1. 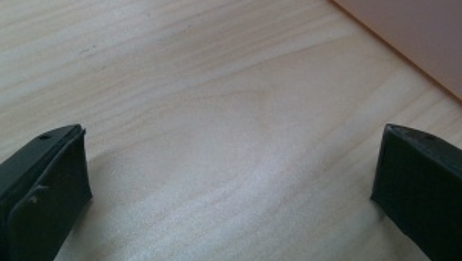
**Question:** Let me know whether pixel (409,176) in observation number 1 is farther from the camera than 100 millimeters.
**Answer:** no

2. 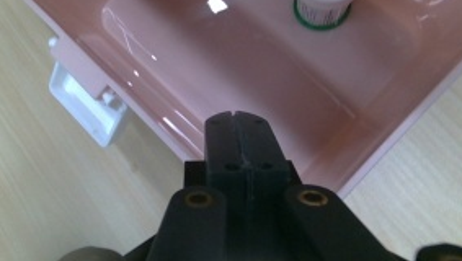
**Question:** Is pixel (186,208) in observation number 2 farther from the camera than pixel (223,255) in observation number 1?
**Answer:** no

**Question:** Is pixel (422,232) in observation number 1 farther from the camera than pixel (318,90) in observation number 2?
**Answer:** no

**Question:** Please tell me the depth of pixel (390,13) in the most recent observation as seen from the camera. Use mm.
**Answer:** 248 millimeters

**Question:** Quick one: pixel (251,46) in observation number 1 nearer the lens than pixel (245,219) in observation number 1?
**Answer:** no

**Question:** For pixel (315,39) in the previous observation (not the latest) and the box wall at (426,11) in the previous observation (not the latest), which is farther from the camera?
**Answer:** pixel (315,39) in the previous observation (not the latest)

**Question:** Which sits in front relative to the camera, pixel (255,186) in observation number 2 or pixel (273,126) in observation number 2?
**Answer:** pixel (255,186) in observation number 2

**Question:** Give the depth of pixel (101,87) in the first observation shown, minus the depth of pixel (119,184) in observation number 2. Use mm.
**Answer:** -154 millimeters

